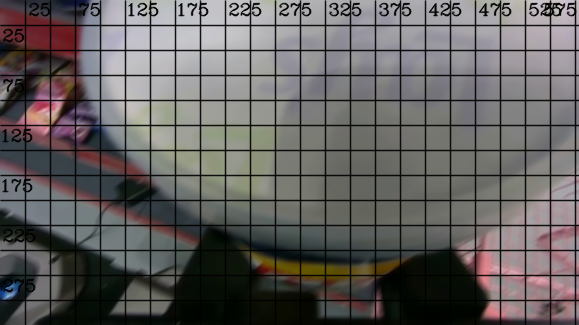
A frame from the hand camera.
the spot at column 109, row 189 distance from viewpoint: 45.1 in
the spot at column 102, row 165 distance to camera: 30.8 in
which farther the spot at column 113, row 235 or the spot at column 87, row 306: The spot at column 113, row 235
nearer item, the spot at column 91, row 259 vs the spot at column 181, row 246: The spot at column 91, row 259
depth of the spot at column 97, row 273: 12.7 in
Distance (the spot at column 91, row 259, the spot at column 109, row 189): 36.9 in
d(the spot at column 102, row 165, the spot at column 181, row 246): 18.3 in
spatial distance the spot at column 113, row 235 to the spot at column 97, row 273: 38.9 in
